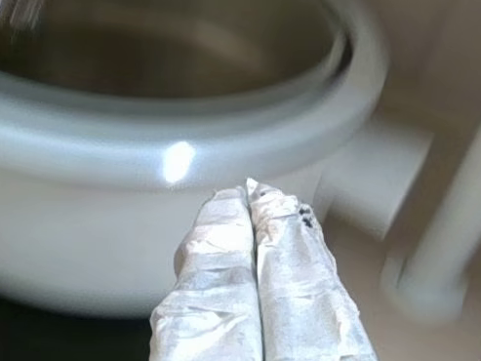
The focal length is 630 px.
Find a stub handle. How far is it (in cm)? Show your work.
Location: (377, 175)
Edge pixels: (332, 155), (410, 190)
Span in the image = √((410 − 332)² + (190 − 155)²) = 85 px
Physical span ≈ 4.7 cm
Depth = focal length × physical span / span in the image = 630 × 4.7 / 85 = 34.8 cm
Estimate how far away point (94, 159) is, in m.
0.282
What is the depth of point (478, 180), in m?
0.368
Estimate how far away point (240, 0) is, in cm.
49.4
